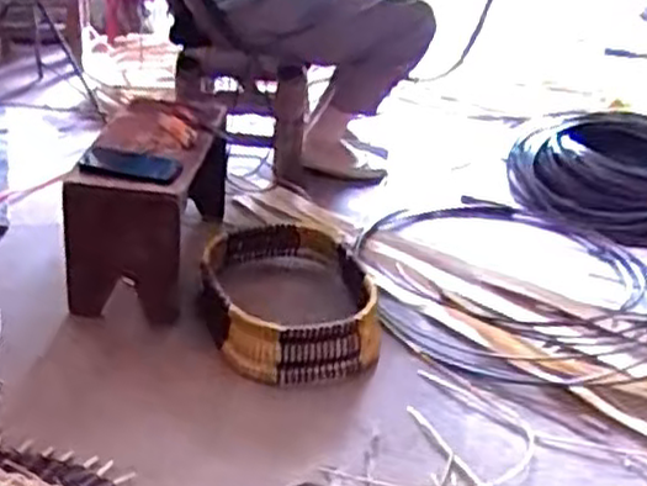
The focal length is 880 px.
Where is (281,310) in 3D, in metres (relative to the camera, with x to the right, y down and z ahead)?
(-0.083, 0.133, 1.732)

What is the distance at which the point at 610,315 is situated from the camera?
167.9 cm

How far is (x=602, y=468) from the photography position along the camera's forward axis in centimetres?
133.8

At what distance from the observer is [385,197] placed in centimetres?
219.7

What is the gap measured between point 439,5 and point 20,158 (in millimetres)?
1237

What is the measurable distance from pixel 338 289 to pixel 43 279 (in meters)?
0.585

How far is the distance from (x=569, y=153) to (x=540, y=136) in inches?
3.51

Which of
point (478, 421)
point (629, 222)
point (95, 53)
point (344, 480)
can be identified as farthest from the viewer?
point (95, 53)

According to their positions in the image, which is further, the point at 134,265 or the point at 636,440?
the point at 134,265

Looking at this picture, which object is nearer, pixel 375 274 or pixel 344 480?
pixel 344 480

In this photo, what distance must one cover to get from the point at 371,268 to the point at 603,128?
2.892 ft

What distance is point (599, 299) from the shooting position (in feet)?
5.722

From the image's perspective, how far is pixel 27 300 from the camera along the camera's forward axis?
171.2 centimetres

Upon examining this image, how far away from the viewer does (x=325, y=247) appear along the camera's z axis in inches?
67.69

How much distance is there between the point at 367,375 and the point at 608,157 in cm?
106.9

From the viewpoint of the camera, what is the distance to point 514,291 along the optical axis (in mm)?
1723

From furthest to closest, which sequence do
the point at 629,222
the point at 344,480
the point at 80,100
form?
the point at 80,100 > the point at 629,222 > the point at 344,480

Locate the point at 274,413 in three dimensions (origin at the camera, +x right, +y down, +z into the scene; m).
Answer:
(-0.079, 0.274, 1.407)

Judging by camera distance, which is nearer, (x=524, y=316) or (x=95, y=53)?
(x=524, y=316)

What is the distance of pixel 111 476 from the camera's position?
3.930ft

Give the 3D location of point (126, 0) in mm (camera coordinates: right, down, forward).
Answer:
(-492, -604, 2173)

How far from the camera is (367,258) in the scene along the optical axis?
1.850 meters

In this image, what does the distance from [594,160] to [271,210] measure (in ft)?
2.783
